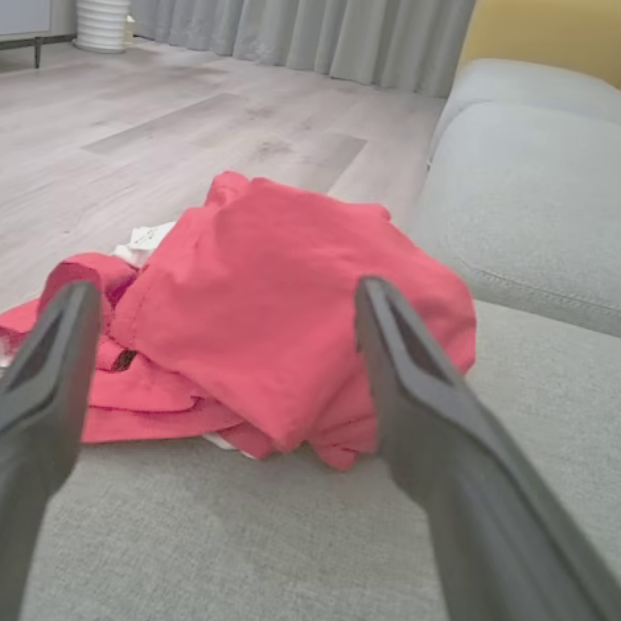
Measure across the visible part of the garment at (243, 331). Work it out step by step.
Actual size ≈ 16.3 cm
Edge pixels: (116, 440), (385, 212)
Apparent size = sqrt((385 - 116)^2 + (440 - 212)^2) = 353 px
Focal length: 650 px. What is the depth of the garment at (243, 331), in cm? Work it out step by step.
Depth = focal length * actual size / apparent size = 650 * 16.3 / 353 = 30.0 cm
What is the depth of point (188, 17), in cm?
402.4
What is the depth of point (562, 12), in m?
2.566
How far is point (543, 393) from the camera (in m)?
0.382
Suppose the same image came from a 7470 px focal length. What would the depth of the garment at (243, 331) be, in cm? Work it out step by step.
Depth = focal length * actual size / apparent size = 7470 * 16.3 / 353 = 344.9 cm
